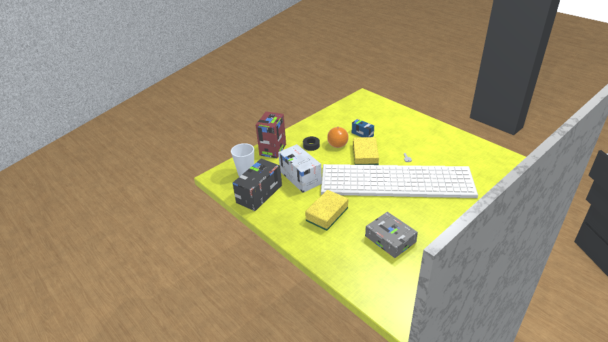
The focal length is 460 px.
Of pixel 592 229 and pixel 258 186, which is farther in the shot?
pixel 592 229

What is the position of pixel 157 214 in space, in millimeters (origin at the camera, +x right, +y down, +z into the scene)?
(-843, 251, 2659)

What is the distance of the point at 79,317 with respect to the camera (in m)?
2.129

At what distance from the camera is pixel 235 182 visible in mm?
1267

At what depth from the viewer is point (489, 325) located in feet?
4.353

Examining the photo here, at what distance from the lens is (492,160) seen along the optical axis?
1.415m

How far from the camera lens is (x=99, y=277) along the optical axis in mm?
2314

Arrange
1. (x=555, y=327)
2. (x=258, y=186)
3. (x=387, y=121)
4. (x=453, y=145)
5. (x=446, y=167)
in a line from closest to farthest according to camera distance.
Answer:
1. (x=258, y=186)
2. (x=446, y=167)
3. (x=453, y=145)
4. (x=387, y=121)
5. (x=555, y=327)

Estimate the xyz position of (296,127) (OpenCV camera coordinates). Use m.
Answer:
(-0.027, -0.153, 1.614)

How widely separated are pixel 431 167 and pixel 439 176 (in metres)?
0.041

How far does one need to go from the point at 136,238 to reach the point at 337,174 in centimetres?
156.6

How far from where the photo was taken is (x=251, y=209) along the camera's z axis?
1.286m

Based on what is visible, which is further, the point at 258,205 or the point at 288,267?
the point at 288,267

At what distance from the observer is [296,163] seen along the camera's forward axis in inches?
51.99

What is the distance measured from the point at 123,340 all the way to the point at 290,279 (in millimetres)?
791

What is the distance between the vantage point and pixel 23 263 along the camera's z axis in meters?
2.409

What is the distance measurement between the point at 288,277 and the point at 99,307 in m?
0.897
